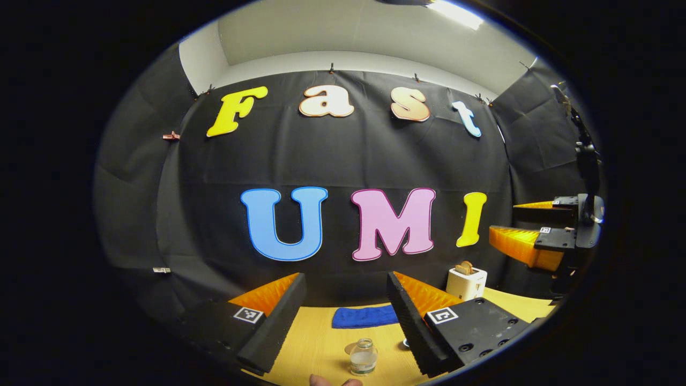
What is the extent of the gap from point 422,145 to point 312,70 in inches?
27.76

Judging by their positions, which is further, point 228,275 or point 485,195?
point 485,195

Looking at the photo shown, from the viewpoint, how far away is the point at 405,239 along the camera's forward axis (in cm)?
62.6

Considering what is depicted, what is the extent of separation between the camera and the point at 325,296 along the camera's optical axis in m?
0.597

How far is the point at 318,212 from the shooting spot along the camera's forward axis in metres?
0.588

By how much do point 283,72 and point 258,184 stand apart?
0.714 meters

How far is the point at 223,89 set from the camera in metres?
0.614

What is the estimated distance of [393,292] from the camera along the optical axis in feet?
0.384

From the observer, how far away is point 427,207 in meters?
0.631

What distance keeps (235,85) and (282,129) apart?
53.9 centimetres

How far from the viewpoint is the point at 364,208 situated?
60.8cm

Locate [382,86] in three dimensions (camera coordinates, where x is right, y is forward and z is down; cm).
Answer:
(19.5, 65.9, -60.4)

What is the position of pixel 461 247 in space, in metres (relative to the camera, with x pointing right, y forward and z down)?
(0.564, 0.639, 0.276)

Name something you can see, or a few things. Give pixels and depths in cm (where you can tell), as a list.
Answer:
- toaster (466, 281): 50.8 cm
- plain white ceiling (374, 38)
- pale wooden bench (322, 342)

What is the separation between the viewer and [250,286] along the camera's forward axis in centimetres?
56.8

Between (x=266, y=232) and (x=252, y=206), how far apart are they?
0.123 meters
